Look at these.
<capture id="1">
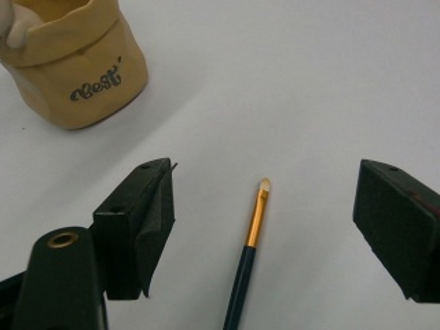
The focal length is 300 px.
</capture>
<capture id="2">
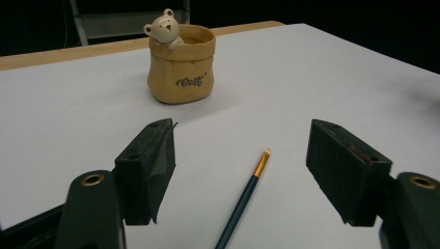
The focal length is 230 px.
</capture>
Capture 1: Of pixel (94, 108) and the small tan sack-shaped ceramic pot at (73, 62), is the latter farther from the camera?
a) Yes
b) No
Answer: b
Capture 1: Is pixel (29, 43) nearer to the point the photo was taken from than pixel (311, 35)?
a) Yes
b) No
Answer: a
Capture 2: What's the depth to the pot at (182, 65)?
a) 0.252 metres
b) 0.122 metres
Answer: a
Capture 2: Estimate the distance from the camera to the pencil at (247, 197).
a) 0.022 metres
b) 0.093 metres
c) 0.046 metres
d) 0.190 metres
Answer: d
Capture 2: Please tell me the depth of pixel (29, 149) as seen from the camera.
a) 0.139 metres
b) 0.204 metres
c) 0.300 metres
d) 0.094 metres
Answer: b
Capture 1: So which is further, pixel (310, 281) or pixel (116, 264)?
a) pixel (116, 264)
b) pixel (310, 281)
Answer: b
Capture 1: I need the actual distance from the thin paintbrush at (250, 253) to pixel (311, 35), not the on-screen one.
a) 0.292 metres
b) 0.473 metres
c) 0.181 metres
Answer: c
